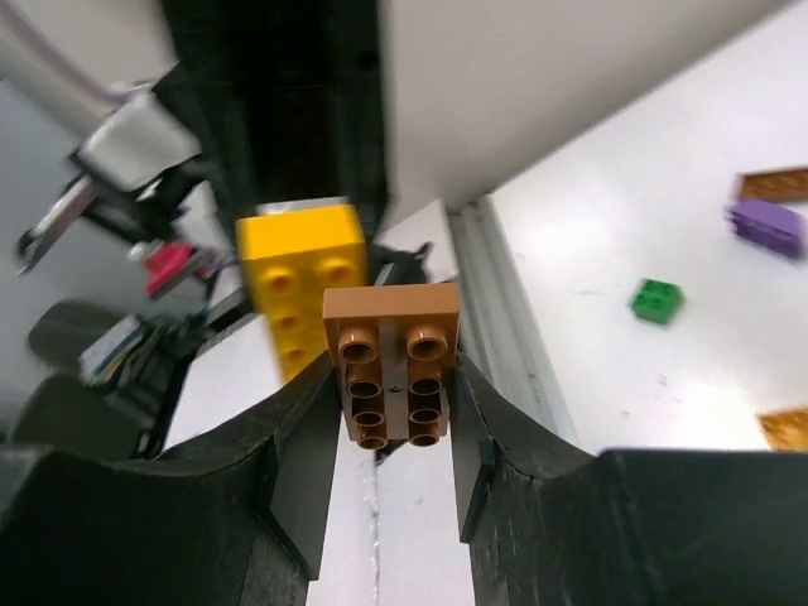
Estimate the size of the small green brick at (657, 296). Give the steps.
Actual size: about 3.6 cm
Endpoints: (652, 321), (661, 282)
Size in the image = sqrt((661 - 652)^2 + (321 - 282)^2) = 40 px
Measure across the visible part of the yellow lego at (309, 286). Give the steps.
Actual size: about 3.3 cm
Endpoints: (256, 302), (366, 271)
Size in the image = sqrt((366 - 256)^2 + (302 - 271)^2) = 114 px
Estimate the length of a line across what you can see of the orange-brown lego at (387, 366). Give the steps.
Actual size: about 3.0 cm
Endpoints: (335, 369), (453, 364)
Size in the image = sqrt((453 - 335)^2 + (369 - 364)^2) = 118 px
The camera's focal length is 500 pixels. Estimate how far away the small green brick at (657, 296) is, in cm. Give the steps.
Depth = focal length * actual size / size in the image = 500 * 3.6 / 40 = 45.0 cm
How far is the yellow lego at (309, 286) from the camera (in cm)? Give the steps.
Depth = focal length * actual size / size in the image = 500 * 3.3 / 114 = 14.5 cm
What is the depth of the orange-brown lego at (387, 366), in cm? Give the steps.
Depth = focal length * actual size / size in the image = 500 * 3.0 / 118 = 12.7 cm
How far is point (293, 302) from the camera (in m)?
0.145
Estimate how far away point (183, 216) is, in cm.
49.4
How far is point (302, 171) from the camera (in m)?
0.215
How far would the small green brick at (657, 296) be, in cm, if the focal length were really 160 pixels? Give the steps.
Depth = focal length * actual size / size in the image = 160 * 3.6 / 40 = 14.4 cm
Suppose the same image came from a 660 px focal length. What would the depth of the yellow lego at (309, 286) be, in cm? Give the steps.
Depth = focal length * actual size / size in the image = 660 * 3.3 / 114 = 19.1 cm
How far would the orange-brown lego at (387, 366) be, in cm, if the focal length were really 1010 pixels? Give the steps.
Depth = focal length * actual size / size in the image = 1010 * 3.0 / 118 = 25.7 cm
